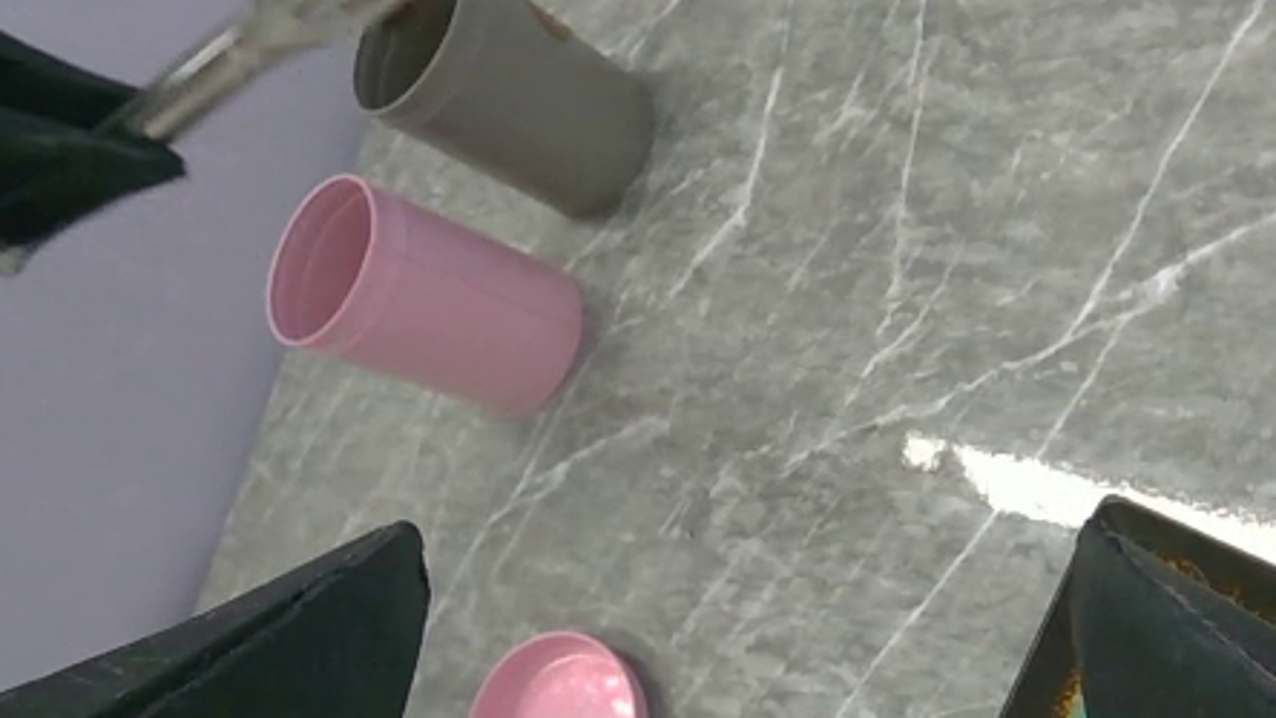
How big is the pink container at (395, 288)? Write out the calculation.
True span ~ 18.5 cm
Opposite edges: (283, 242), (567, 373)
Span in pixels = sqrt((567 - 283)**2 + (373 - 242)**2) = 313 px
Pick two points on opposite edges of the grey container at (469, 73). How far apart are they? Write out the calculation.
True span ~ 10.0 cm
Opposite edges: (467, 159), (554, 17)
Span in pixels = sqrt((554 - 467)**2 + (159 - 17)**2) = 167 px
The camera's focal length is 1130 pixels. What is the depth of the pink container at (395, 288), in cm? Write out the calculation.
Depth = focal length * true span / span in pixels = 1130 * 18.5 / 313 = 66.8 cm
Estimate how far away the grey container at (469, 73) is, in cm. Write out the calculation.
Depth = focal length * true span / span in pixels = 1130 * 10.0 / 167 = 67.7 cm
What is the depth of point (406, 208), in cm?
63.6
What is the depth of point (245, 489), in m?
0.941
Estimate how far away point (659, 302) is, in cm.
68.9
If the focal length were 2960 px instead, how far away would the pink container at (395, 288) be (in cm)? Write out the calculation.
Depth = focal length * true span / span in pixels = 2960 * 18.5 / 313 = 175.0 cm
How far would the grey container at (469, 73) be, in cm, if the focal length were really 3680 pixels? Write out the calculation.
Depth = focal length * true span / span in pixels = 3680 * 10.0 / 167 = 220.4 cm
